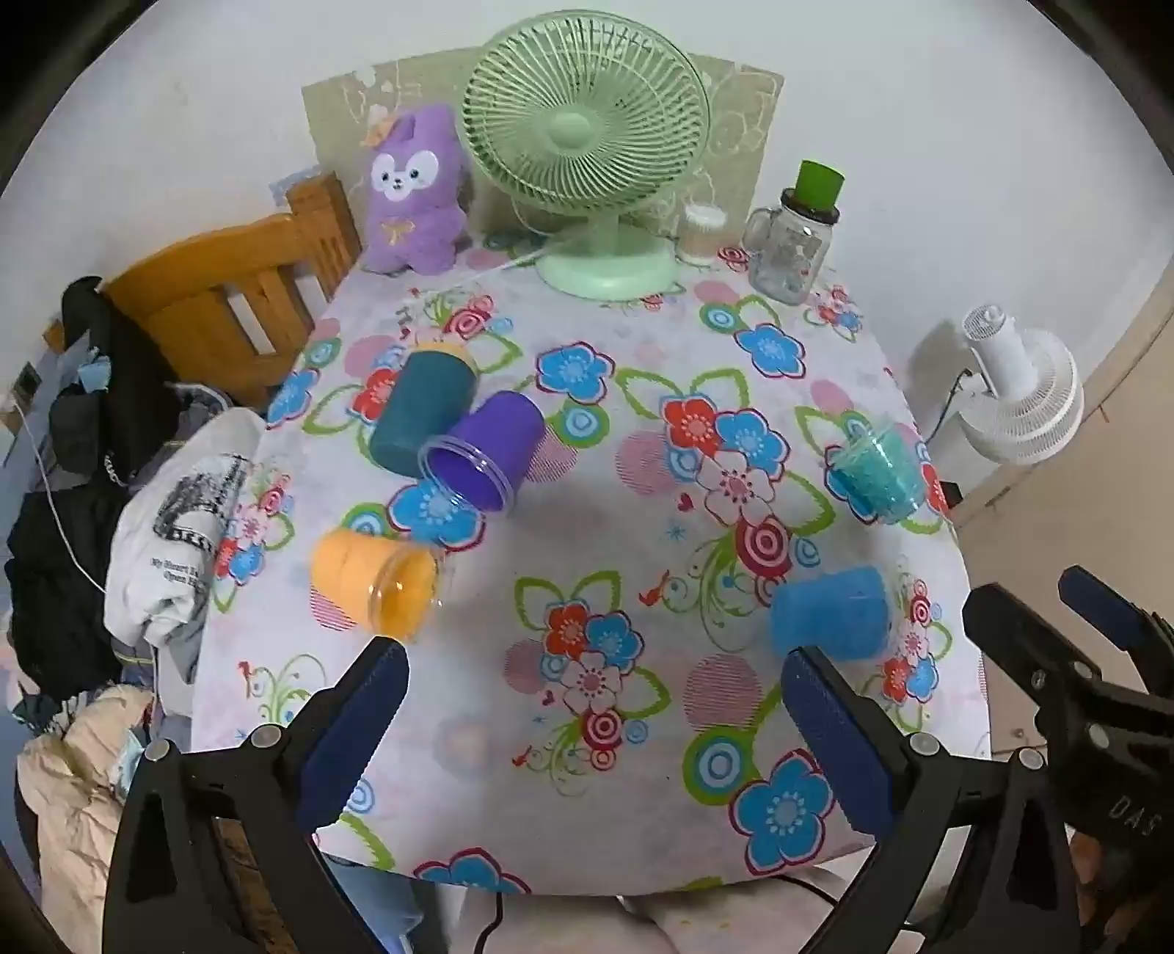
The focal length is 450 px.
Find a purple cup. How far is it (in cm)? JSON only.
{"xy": [483, 459], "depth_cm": 28.6}
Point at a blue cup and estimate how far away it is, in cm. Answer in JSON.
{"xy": [837, 614], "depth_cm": 25.7}
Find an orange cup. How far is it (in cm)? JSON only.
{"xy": [385, 584], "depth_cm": 25.0}
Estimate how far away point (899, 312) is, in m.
0.63
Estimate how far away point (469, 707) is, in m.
0.28
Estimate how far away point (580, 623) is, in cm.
31.0
